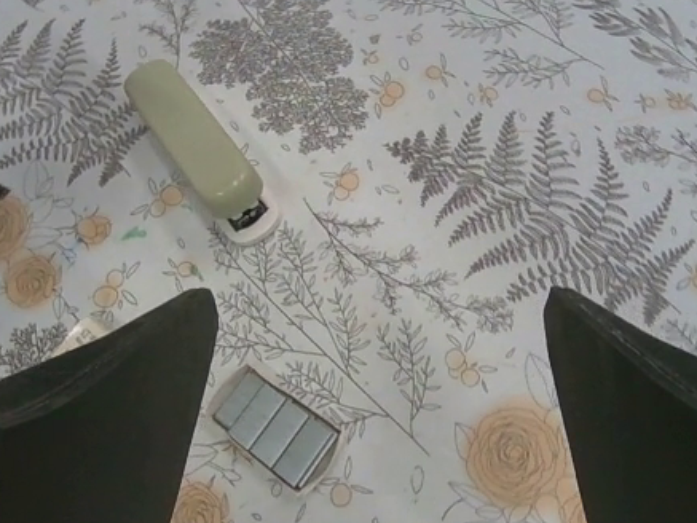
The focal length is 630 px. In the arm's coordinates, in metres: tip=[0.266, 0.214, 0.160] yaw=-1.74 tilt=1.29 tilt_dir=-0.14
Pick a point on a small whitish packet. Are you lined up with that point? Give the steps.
Small whitish packet: at (279, 431)
Going straight down, the gripper lands at: (408, 396)
Offset right in the picture ~ -0.055 m
Offset up in the picture ~ -0.016 m
Picture right, in the arm's axes = (cos(yaw), sin(yaw)) = (cos(-1.74), sin(-1.74)) = (-0.168, -0.986)
Picture up, in the arm's axes = (-sin(yaw), cos(yaw)) = (0.986, -0.168)
Move = offset right * picture right + offset up * picture up = -0.055 * (-0.168, -0.986) + (-0.016) * (0.986, -0.168) = (-0.007, 0.057) m
New position = tip + move = (0.266, 0.214) + (-0.007, 0.057) = (0.259, 0.271) m
Distance to move = sqrt((-0.007)**2 + 0.057**2) = 0.057 m
Lined up (within 0.02 m)? 0.057 >= 0.02, so no
